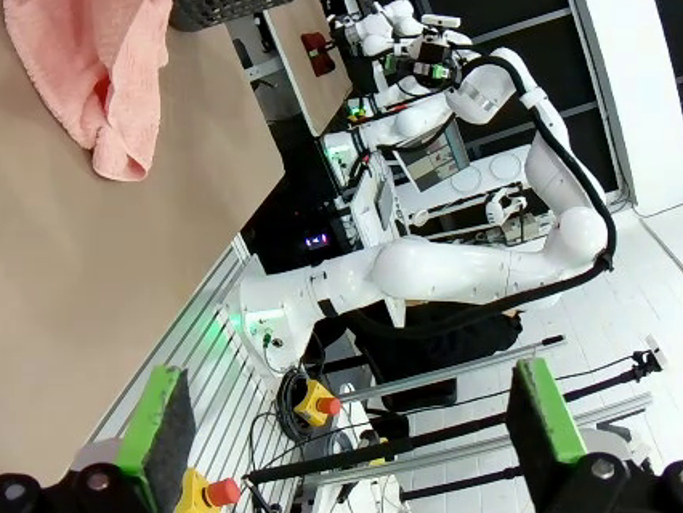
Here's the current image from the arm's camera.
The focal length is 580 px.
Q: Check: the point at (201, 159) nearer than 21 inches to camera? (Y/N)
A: N
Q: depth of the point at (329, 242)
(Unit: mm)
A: 2893 millimetres
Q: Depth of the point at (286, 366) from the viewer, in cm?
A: 119.6 centimetres
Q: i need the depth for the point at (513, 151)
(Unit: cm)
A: 493.4 centimetres
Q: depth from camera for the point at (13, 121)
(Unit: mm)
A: 495 millimetres
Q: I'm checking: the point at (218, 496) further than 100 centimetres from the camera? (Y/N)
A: N
